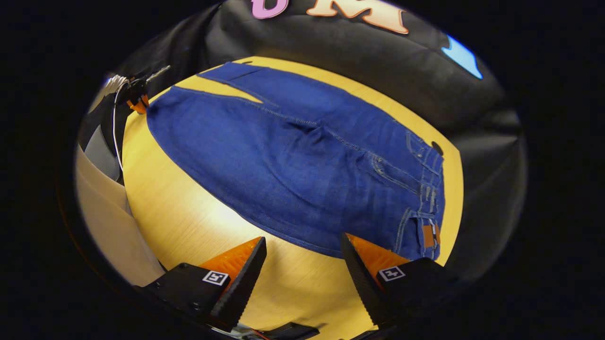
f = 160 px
Which is farther out, the waistband located at (430, 198) or point (328, 271)?
The waistband located at (430, 198).

Give the depth of point (356, 172) relative to the camera.
Roughly 221 millimeters.

Check: point (212, 210) nearer than 400 millimeters to camera?
Yes.

Would point (389, 181) be more than 280 millimeters from the camera in this shot?
No.

Distance of point (181, 225) from the lens?
Roughly 162 millimeters.

